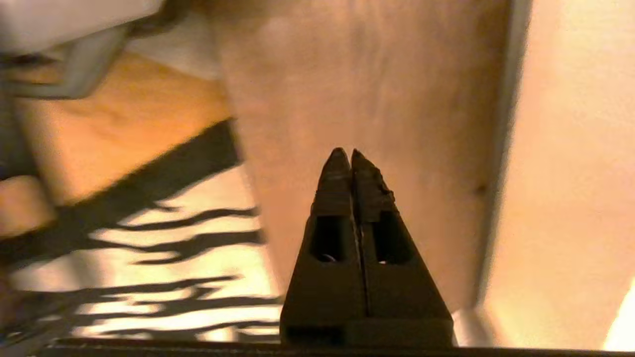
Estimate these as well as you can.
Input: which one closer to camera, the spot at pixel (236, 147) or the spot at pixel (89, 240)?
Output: spot at pixel (236, 147)
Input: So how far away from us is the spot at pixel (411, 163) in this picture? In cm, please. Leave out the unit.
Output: 59.2
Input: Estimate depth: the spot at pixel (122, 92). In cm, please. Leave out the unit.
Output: 55.5
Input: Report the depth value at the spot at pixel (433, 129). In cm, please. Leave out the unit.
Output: 56.0
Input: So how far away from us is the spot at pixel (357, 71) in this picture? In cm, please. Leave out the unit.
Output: 52.3
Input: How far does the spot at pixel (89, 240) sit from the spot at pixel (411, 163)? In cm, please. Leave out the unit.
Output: 71.2
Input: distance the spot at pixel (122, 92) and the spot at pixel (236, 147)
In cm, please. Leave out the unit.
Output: 21.5
